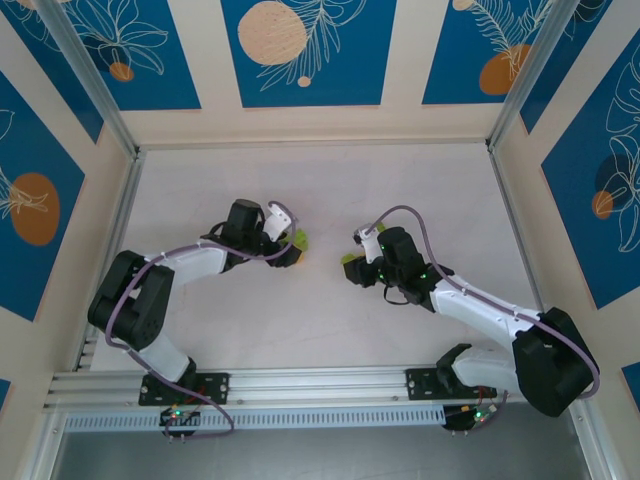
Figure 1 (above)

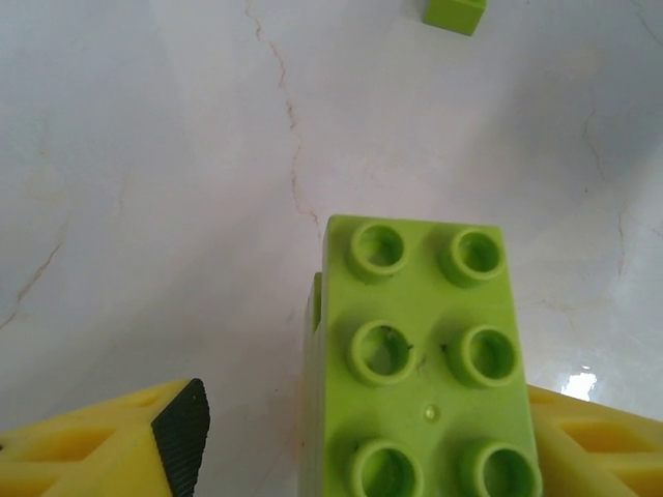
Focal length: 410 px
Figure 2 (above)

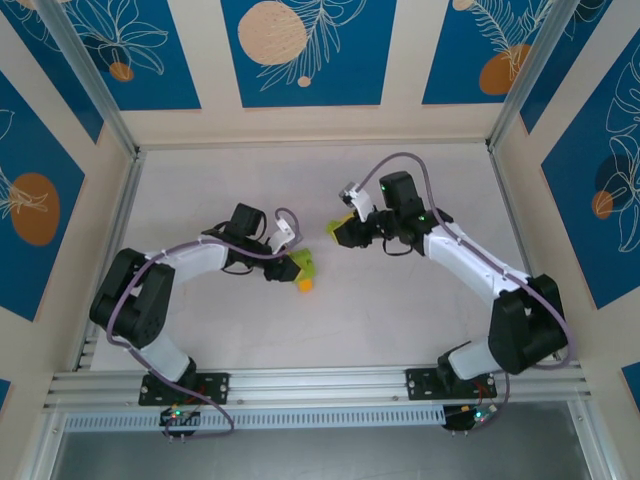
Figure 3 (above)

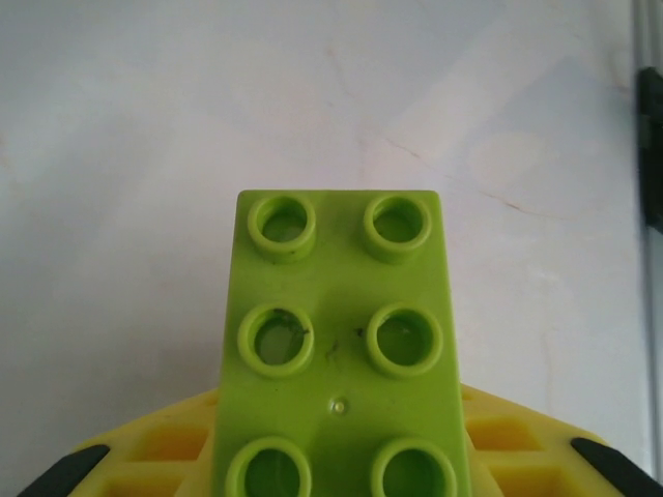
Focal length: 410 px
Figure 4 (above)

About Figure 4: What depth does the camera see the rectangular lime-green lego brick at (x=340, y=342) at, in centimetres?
Roughly 5.7 cm
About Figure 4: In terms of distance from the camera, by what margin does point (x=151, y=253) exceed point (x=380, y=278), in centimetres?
Roughly 9.2 cm
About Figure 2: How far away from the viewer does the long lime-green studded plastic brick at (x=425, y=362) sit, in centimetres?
Roughly 6.2 cm
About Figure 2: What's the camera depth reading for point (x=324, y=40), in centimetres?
Roughly 23.1 cm
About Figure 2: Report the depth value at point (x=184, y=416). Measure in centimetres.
Roughly 8.2 cm
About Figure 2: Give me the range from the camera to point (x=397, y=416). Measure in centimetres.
Roughly 5.9 cm
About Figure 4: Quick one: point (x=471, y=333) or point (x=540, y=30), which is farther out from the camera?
Point (x=540, y=30)
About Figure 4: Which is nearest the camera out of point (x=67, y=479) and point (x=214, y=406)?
Point (x=67, y=479)
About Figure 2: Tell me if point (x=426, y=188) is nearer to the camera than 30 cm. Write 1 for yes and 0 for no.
1
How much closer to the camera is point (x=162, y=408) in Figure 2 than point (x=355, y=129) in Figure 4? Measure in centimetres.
14.2 cm
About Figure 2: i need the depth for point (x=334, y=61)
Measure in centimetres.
Roughly 22.6 cm
